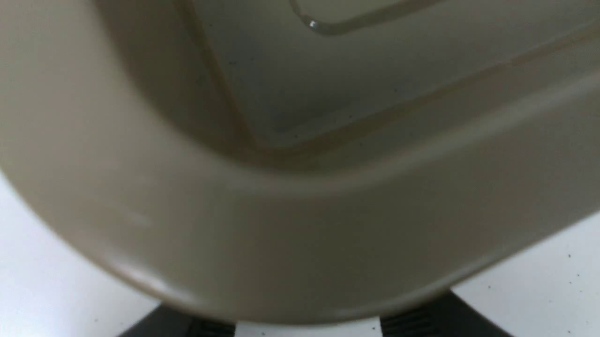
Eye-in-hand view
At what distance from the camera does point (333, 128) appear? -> 14 cm
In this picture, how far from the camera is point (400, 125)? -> 14 cm
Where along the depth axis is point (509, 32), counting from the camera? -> 16 cm
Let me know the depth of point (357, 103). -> 14 cm
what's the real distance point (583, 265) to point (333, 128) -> 10 cm
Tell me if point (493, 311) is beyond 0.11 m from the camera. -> yes
